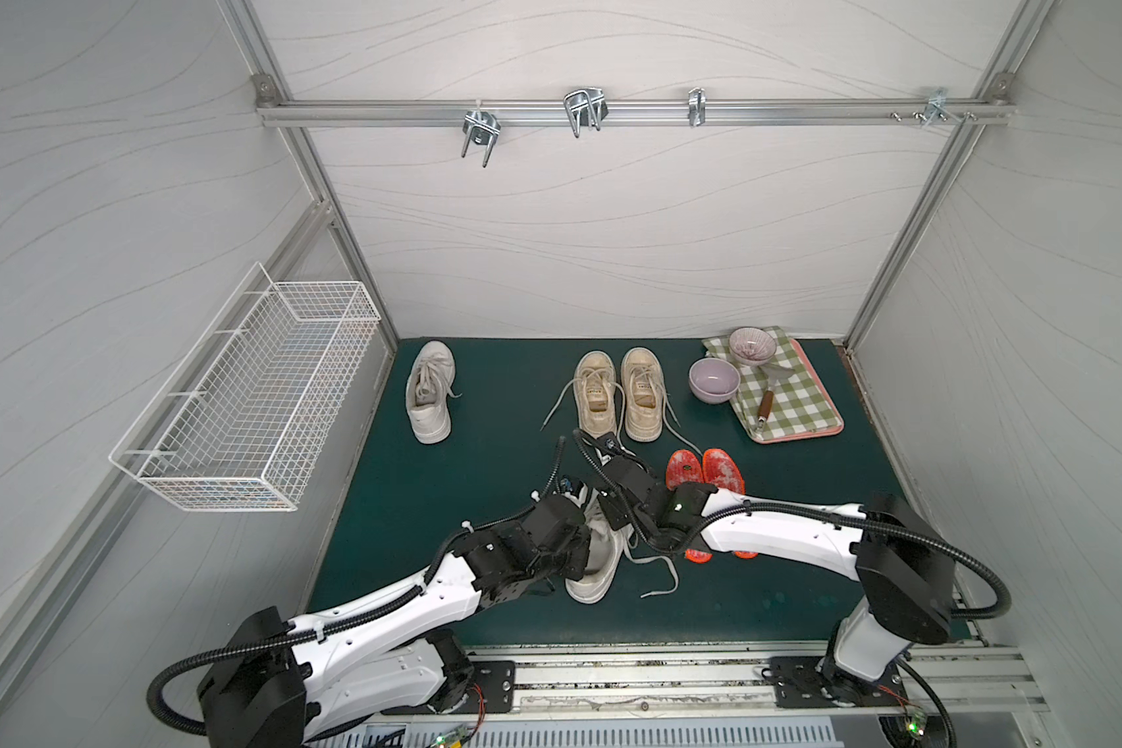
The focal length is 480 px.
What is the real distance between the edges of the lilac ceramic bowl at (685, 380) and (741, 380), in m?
0.125
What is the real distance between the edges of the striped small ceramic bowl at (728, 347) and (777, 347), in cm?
11.7
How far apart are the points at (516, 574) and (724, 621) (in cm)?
43.5
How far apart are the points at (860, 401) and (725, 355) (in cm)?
32.5
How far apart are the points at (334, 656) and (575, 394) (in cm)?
73.5
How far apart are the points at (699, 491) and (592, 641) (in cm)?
36.8
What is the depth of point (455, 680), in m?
0.650
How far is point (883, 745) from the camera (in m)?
0.709
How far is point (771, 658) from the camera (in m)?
0.786
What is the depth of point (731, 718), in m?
0.731
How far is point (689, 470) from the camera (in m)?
0.995
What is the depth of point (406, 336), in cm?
123.9
